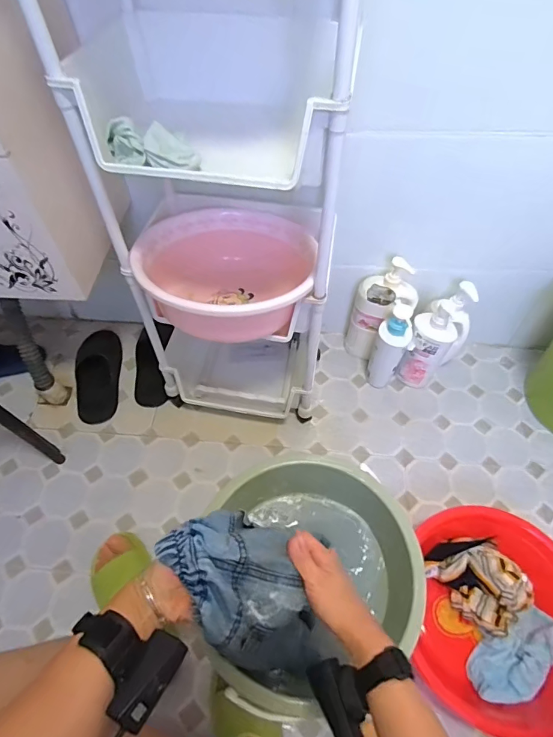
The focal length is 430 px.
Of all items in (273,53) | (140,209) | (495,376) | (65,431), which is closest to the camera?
(273,53)

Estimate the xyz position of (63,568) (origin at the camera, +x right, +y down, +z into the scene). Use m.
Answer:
(-0.414, 0.389, 0.831)

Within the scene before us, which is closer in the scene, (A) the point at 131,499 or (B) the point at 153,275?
(B) the point at 153,275

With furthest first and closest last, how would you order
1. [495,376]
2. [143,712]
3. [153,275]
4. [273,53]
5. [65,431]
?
[495,376], [65,431], [153,275], [273,53], [143,712]

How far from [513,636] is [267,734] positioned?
45.5 centimetres

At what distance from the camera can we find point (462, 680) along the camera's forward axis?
0.737m

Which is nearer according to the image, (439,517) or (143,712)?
(143,712)

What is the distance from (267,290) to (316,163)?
31.9 cm

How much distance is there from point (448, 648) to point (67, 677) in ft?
2.265

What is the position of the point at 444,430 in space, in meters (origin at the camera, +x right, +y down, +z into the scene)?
(0.396, 0.145, 1.006)

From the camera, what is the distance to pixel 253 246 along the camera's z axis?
77.3 cm

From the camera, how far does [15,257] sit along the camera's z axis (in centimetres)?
65.1

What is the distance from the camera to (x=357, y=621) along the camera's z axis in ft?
1.416

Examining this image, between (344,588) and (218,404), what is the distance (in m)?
0.590

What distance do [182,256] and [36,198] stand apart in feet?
0.801

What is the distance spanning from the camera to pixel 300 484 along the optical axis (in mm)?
746

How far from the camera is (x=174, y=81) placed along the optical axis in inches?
25.25

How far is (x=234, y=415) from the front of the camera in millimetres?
1067

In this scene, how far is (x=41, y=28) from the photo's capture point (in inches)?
17.30

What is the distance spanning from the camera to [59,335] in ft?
3.809

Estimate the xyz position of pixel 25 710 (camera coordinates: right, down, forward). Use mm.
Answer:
(-187, 255, 318)

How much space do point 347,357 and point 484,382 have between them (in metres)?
0.352

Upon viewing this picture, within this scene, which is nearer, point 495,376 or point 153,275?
point 153,275
